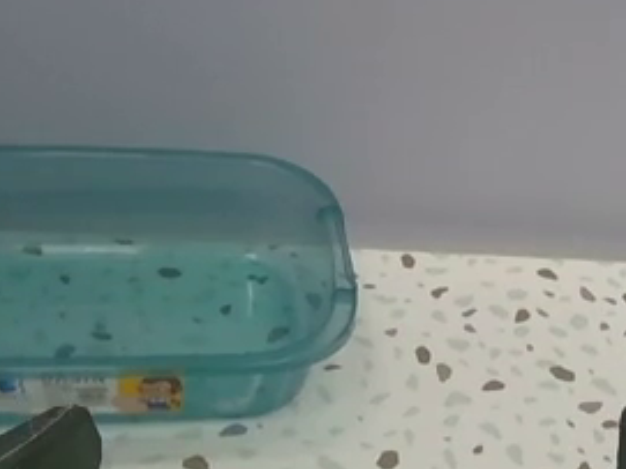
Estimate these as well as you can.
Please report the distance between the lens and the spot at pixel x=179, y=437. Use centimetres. 62.4 centimetres
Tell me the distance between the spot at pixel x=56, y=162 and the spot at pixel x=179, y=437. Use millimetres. 265 millimetres
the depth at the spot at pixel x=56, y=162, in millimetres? 758 millimetres
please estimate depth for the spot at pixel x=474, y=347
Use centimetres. 71.9 centimetres
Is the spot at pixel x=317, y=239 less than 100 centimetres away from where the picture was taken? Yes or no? Yes
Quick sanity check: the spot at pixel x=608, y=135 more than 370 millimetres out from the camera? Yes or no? Yes
